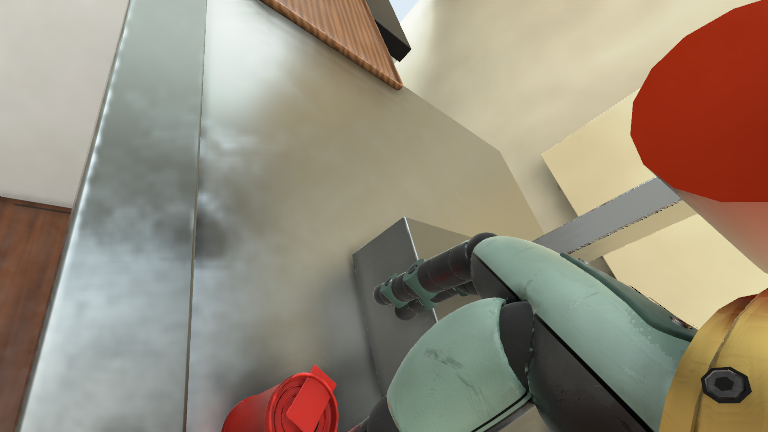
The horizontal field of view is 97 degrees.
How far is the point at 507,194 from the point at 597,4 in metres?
0.86

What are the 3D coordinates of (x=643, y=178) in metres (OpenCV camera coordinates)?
(0.628, -0.091, 0.834)

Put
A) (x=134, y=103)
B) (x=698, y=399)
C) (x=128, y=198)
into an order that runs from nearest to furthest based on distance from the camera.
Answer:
(x=698, y=399) → (x=128, y=198) → (x=134, y=103)

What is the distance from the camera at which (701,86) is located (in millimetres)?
64

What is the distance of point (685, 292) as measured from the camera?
0.74m

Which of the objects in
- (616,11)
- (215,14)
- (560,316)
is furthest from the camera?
(616,11)

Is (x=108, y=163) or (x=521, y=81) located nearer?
(x=108, y=163)

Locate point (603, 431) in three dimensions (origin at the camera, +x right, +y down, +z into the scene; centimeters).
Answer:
(3.2, 3.1, 4.9)

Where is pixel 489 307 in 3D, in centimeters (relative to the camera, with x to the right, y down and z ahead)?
(2.3, 2.0, 7.7)

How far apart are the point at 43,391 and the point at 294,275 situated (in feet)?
0.40

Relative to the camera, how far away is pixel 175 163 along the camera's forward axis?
19.6 centimetres

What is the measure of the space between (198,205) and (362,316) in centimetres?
12.9

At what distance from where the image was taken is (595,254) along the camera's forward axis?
0.30 m

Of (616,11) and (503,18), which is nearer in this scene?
(616,11)

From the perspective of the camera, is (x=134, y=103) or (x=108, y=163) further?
(x=134, y=103)

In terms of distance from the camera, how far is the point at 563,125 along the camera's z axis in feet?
3.50

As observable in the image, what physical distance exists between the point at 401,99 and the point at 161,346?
0.47 meters

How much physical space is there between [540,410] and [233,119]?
26.6cm

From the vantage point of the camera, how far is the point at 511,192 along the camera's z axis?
0.68m

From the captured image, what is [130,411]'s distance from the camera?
129 mm

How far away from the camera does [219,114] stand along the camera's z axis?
253 mm

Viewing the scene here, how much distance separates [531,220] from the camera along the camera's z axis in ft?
2.20

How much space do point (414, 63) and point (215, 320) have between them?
65.79 inches
